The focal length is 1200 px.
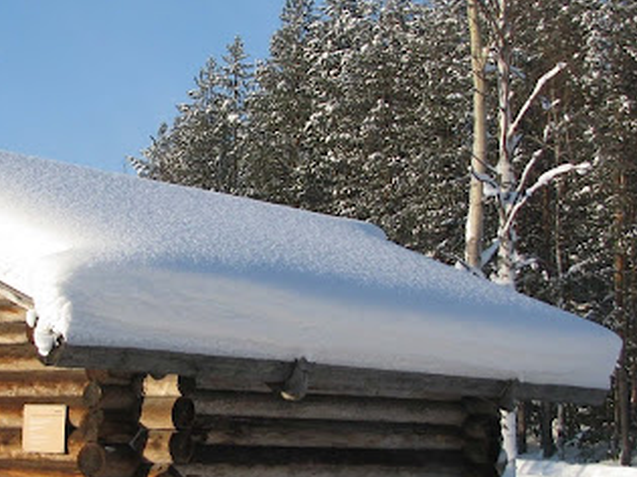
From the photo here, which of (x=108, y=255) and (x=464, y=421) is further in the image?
(x=464, y=421)

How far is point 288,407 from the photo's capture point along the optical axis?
29.3 ft

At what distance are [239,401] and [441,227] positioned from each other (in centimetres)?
2792

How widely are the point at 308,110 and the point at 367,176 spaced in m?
6.12

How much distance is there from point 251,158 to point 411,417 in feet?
113

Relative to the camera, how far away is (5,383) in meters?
8.89

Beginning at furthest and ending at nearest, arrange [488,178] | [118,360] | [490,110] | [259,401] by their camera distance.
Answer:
1. [490,110]
2. [488,178]
3. [259,401]
4. [118,360]

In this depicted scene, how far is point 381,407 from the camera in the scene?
967cm

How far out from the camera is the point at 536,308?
1100 cm

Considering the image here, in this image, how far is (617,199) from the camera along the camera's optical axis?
32.6 metres

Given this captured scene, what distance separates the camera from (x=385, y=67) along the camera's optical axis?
130 ft

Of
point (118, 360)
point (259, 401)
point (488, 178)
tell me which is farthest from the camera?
point (488, 178)

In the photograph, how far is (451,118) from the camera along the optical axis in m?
35.7

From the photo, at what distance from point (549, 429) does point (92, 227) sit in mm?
31979

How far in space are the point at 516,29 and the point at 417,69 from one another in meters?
16.2

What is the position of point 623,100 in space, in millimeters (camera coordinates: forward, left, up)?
(32800, -8119, 3684)

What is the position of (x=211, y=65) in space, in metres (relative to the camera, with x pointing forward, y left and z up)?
(54.26, 4.86, 7.81)

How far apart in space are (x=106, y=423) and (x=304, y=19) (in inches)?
1649

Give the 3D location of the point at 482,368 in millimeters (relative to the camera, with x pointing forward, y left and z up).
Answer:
(9667, -1303, -1043)

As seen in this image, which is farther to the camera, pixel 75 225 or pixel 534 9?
pixel 534 9

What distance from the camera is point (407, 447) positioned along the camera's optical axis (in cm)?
997

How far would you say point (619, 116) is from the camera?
32684mm

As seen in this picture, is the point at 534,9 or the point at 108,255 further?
the point at 534,9
